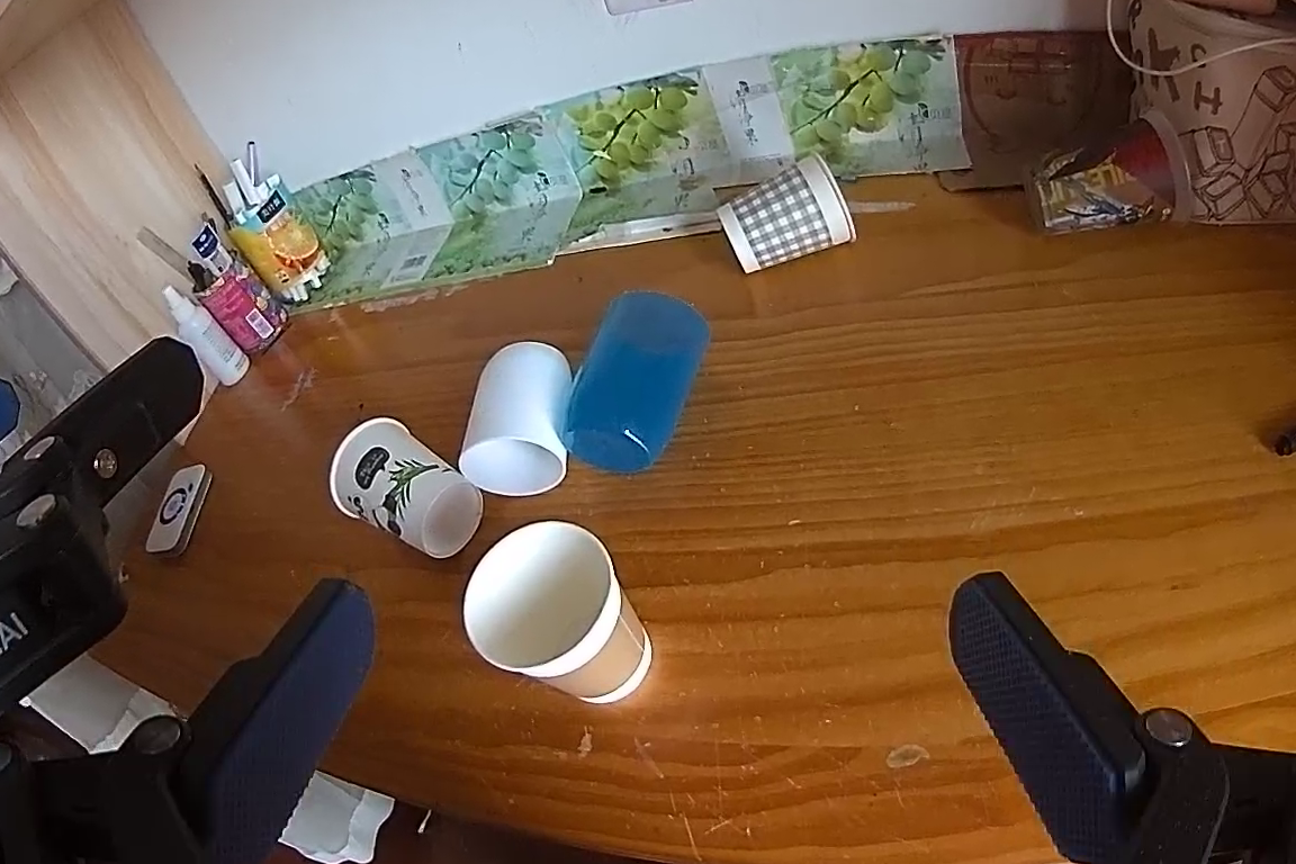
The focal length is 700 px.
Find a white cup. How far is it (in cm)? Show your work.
Pixel: (514, 451)
Edges: (511, 495), (519, 343)
Span in pixels = sqrt((519 - 511)^2 + (495 - 343)^2) = 152 px
True span ≈ 9.8 cm
Distance = focal length * true span / span in pixels = 700 * 9.8 / 152 = 45.1 cm
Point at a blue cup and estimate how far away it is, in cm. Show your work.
Pixel: (632, 385)
Edges: (598, 467), (669, 297)
Span in pixels = sqrt((669 - 598)^2 + (467 - 297)^2) = 184 px
True span ≈ 11.1 cm
Distance = focal length * true span / span in pixels = 700 * 11.1 / 184 = 42.2 cm
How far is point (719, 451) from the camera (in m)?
0.409
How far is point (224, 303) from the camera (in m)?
0.634
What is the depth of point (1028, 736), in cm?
7.9
